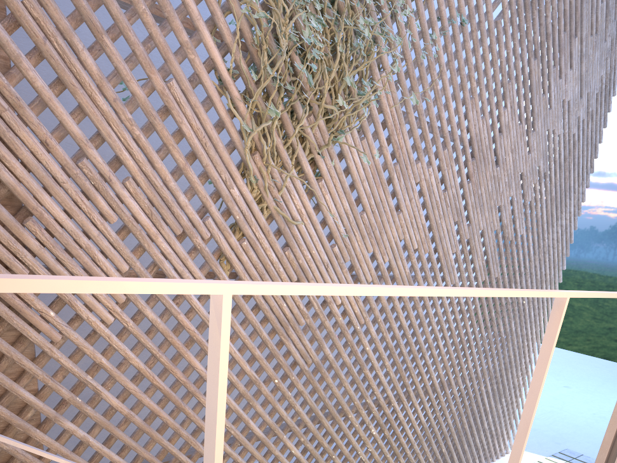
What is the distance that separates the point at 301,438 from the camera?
2.52 m

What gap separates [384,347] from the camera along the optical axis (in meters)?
3.10

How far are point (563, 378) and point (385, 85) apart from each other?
25.8 ft

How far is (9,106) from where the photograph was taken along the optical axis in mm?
1649

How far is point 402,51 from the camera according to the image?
2888 mm

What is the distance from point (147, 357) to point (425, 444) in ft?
6.69

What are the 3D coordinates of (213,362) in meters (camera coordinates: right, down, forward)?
(-0.07, 0.09, 0.39)

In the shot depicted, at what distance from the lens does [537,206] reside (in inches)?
166

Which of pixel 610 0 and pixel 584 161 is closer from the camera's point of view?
pixel 610 0

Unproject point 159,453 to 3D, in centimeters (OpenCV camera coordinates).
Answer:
(-61, 86, 198)

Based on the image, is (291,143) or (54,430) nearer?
(291,143)

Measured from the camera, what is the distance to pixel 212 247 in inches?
147

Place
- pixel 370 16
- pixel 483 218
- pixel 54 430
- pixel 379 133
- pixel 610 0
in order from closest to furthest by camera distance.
pixel 370 16 < pixel 379 133 < pixel 54 430 < pixel 483 218 < pixel 610 0

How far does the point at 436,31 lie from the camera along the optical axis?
2.94 metres

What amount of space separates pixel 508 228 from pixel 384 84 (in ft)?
5.57

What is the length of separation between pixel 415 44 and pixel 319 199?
2.86 feet

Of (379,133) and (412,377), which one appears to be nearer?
(379,133)

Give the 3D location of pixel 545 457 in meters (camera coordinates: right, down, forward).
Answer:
(2.43, 2.17, 4.90)

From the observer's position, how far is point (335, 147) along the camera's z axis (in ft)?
14.3

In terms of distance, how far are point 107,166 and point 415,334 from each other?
2.09 meters

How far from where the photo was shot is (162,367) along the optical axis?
3503mm

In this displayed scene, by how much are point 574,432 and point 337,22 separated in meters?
5.45

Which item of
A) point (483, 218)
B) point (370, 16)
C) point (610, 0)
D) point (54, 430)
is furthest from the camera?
point (610, 0)
